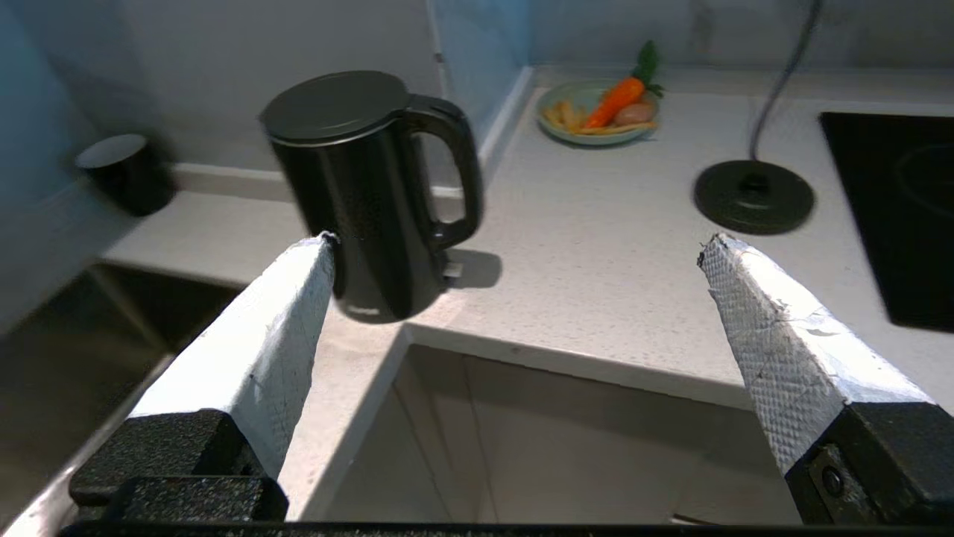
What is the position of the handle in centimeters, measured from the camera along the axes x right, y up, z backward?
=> (-3.5, 13.3, -40.2)
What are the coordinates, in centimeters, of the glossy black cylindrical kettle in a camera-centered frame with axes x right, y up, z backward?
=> (-11.2, 12.6, -39.8)
